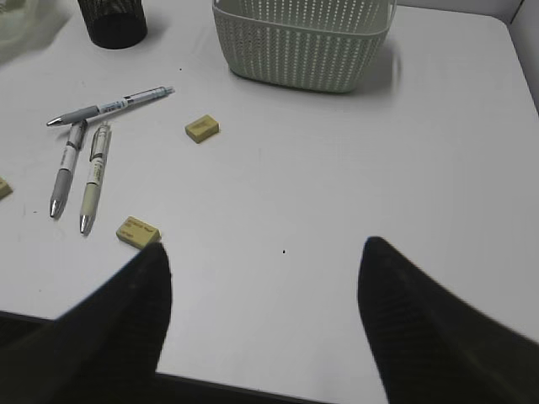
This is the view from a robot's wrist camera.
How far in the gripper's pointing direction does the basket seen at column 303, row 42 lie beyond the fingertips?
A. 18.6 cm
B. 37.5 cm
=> B
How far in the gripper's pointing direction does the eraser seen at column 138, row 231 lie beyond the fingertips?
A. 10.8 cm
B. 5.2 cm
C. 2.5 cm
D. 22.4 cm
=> D
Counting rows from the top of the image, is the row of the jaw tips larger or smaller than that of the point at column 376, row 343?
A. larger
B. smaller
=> B
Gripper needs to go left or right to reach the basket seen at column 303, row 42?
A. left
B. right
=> B
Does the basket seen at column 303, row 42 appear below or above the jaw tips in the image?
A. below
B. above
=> B
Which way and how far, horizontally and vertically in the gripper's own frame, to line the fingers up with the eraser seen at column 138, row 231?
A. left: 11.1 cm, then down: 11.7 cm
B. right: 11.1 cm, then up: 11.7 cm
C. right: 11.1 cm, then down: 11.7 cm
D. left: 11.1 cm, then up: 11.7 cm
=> A
